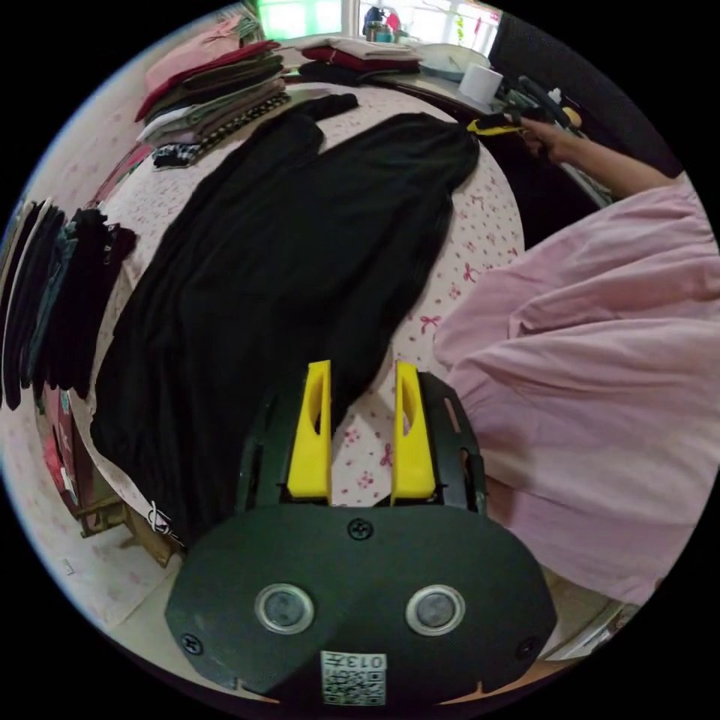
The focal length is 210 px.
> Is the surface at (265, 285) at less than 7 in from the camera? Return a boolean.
False
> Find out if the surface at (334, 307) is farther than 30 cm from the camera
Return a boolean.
False
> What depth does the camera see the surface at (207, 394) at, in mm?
219
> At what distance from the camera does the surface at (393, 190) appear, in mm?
241
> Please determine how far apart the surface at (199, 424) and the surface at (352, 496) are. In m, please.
0.215
